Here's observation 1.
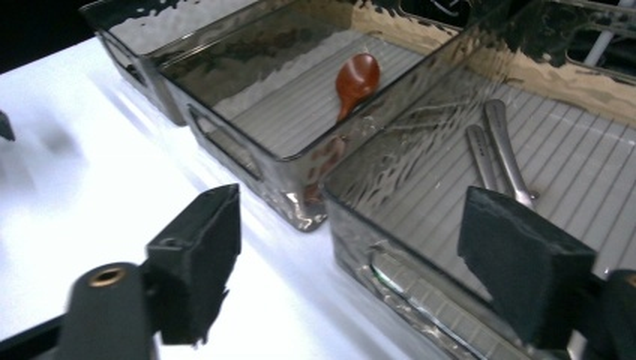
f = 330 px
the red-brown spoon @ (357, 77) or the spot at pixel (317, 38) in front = red-brown spoon @ (357, 77)
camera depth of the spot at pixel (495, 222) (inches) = 3.2
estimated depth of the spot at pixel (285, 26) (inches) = 13.3
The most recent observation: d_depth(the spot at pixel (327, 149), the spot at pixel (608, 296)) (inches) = 4.8
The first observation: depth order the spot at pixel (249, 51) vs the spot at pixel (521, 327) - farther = spot at pixel (249, 51)
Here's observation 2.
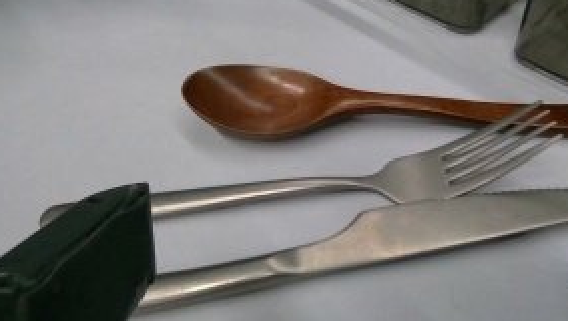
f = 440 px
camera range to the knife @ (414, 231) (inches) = 5.7
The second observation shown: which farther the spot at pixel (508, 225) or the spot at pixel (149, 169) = spot at pixel (149, 169)
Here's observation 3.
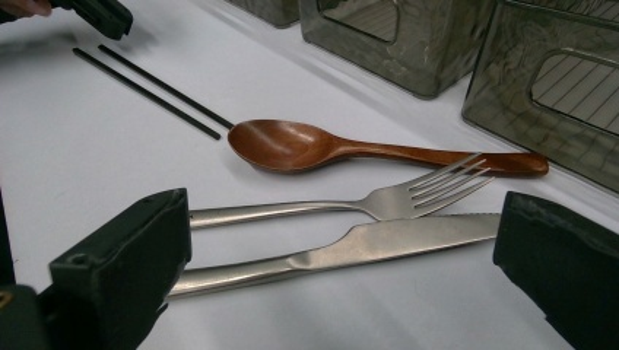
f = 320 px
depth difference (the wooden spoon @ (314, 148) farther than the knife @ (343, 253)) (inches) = 1.5
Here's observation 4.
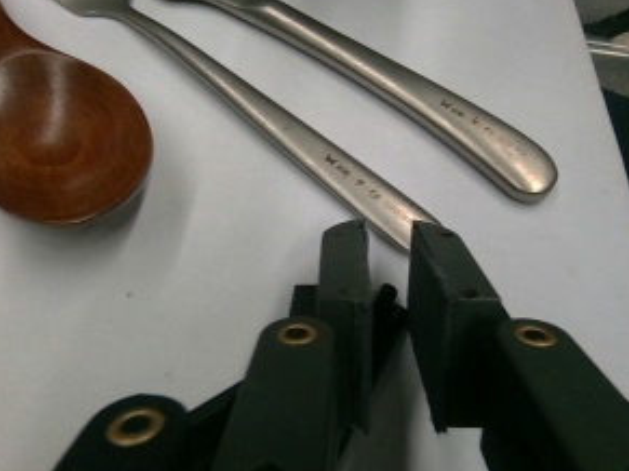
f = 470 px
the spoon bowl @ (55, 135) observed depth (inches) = 4.6
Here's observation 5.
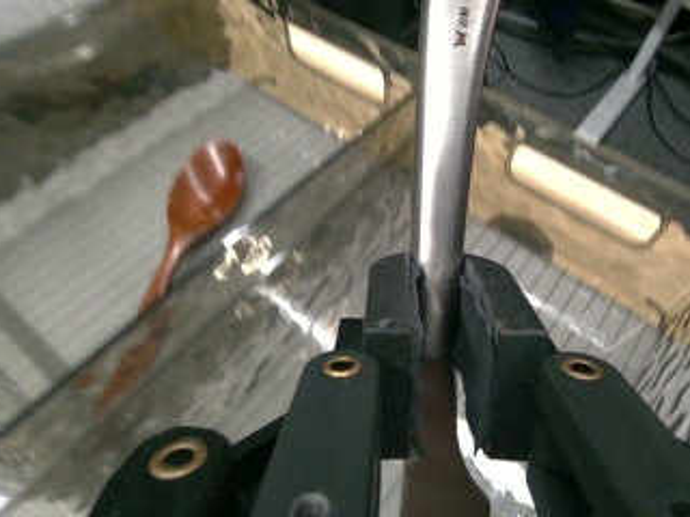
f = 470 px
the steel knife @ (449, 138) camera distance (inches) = 3.4
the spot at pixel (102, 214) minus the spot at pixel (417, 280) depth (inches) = 7.8
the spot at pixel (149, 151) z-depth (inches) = 12.6
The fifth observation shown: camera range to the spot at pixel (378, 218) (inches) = 9.8
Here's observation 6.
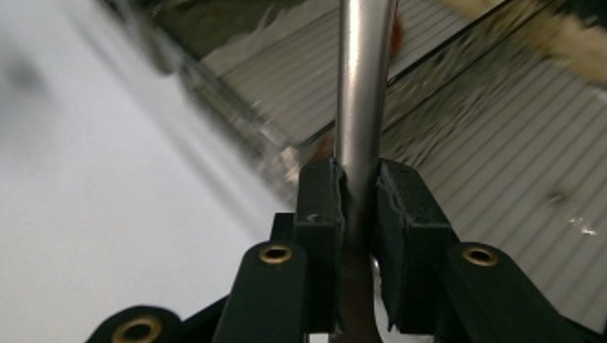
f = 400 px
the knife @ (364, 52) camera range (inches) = 3.4
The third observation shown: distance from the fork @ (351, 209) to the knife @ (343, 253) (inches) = 1.0
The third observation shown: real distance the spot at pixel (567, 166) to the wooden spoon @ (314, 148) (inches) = 5.5
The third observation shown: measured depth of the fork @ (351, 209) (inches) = 6.7
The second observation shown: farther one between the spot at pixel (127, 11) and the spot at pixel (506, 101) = spot at pixel (127, 11)
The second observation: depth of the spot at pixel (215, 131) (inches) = 7.8
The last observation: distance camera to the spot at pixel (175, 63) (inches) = 10.6
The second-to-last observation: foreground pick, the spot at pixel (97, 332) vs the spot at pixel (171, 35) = spot at pixel (97, 332)
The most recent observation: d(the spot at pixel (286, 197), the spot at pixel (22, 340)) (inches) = 6.5
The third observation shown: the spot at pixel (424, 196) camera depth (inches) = 6.8
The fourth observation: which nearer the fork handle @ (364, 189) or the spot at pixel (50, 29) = fork handle @ (364, 189)
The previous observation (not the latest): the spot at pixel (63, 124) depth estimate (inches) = 13.1
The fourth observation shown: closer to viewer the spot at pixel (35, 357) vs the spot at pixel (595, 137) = spot at pixel (35, 357)
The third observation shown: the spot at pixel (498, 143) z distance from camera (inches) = 7.6
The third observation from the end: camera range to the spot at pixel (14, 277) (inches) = 4.5
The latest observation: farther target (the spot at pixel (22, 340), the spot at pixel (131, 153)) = spot at pixel (131, 153)
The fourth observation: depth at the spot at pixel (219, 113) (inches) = 5.5
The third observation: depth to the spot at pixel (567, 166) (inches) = 6.8
